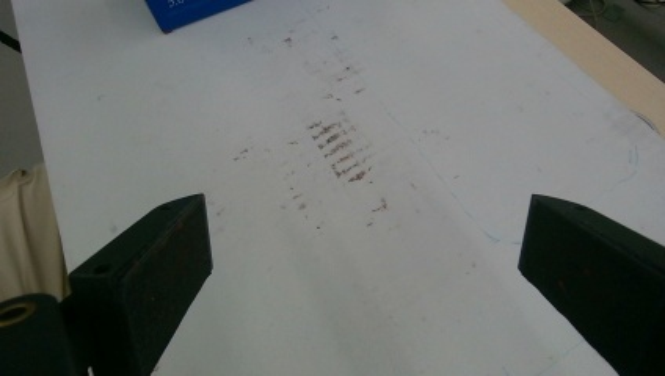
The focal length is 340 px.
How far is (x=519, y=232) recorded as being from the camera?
27.4 centimetres

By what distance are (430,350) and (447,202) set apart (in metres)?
0.12

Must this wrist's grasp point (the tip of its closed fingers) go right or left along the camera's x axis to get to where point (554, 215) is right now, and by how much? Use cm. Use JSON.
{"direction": "right", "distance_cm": 4.7}

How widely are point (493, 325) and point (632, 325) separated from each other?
0.20 metres

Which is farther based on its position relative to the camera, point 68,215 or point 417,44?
point 417,44

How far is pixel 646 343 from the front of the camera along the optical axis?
64 millimetres

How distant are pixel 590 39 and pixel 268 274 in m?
0.44

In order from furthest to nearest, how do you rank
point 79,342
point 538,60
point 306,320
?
1. point 538,60
2. point 306,320
3. point 79,342

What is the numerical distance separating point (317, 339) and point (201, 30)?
340 millimetres

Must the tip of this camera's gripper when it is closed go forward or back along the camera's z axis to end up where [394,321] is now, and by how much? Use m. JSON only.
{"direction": "forward", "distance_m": 0.133}

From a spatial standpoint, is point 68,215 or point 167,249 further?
point 68,215

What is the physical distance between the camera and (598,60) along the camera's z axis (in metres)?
0.37

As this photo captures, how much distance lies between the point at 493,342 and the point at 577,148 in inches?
7.68

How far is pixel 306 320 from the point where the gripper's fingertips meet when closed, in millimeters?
161

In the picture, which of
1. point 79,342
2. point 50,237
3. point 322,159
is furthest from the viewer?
point 50,237

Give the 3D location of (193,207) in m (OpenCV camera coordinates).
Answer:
(-0.034, 0.005, 0.085)

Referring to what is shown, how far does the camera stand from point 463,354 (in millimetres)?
236

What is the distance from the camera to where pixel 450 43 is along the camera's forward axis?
1.194ft

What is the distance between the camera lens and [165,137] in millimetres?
314

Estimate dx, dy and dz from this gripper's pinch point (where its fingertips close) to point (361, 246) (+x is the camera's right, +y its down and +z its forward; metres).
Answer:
(0.015, 0.038, 0.156)

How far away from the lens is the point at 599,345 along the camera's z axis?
7.4 centimetres

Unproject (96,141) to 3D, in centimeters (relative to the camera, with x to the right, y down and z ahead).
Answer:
(-21.7, -4.4, 31.3)

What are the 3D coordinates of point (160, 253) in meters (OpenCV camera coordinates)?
(-0.035, 0.013, 0.071)

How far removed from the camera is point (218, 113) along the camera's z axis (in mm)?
325

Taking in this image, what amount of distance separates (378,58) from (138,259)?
33.8cm

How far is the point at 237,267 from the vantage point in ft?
0.86

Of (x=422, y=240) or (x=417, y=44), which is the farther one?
(x=417, y=44)
